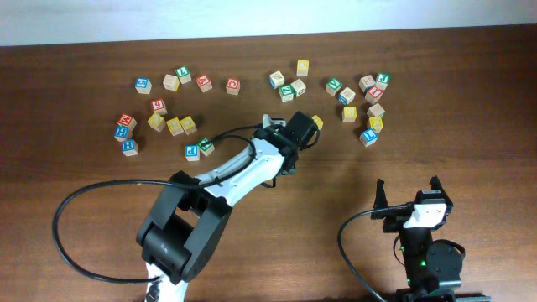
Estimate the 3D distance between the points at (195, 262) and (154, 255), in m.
0.06
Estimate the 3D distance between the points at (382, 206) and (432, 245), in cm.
12.3
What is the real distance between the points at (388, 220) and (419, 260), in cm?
9.9
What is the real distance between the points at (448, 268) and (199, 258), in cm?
38.6
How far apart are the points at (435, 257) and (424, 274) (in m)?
0.04
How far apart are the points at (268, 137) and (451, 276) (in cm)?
36.2
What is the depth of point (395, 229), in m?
0.74
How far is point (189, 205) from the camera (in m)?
0.53
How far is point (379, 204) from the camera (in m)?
0.72
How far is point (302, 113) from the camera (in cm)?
73.2
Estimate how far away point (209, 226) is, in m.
0.48
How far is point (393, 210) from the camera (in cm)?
71.0
